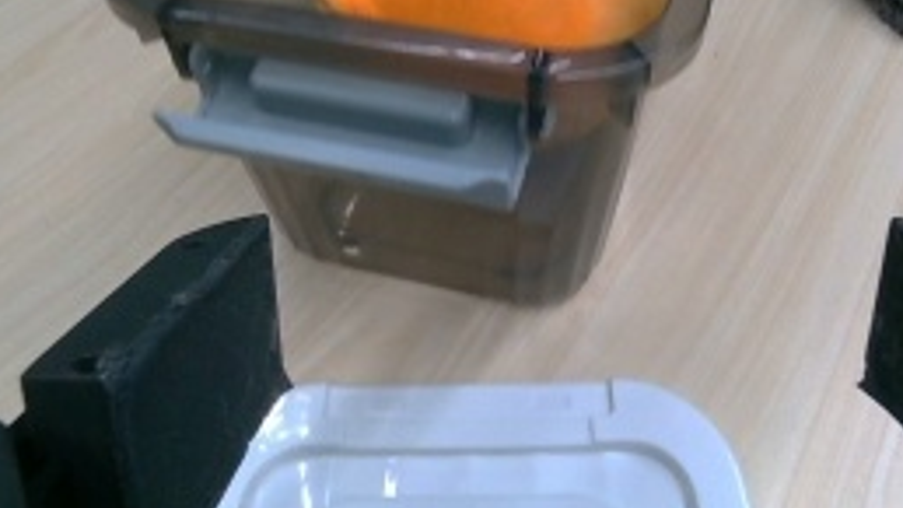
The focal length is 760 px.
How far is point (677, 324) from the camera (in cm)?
27.8
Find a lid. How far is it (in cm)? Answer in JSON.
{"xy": [505, 502], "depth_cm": 22.8}
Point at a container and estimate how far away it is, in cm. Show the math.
Pixel: (432, 145)
Opposite edges: (169, 45), (694, 45)
Span in the image = 694 − 169 = 525 px
Physical span ≈ 13.2 cm
Distance = focal length × physical span ÷ span in the image = 760 × 13.2 ÷ 525 = 19.1 cm
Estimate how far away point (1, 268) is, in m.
0.293
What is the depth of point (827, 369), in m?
0.265
